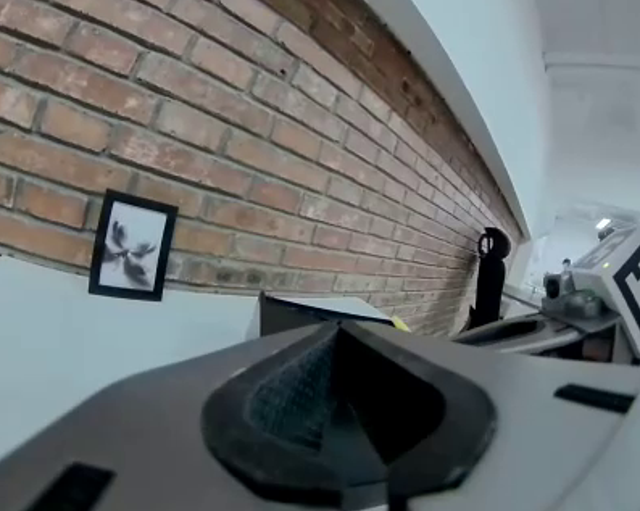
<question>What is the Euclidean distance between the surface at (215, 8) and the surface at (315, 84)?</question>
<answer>~23.6 cm</answer>
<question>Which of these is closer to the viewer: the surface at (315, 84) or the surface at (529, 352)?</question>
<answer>The surface at (529, 352) is in front.</answer>
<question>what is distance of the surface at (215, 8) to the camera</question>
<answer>It's roughly 24.8 cm from the lens.</answer>
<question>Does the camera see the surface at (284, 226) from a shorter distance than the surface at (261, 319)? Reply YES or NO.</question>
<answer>NO</answer>
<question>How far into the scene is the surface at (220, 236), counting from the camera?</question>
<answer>Estimated at 42.6 cm.</answer>
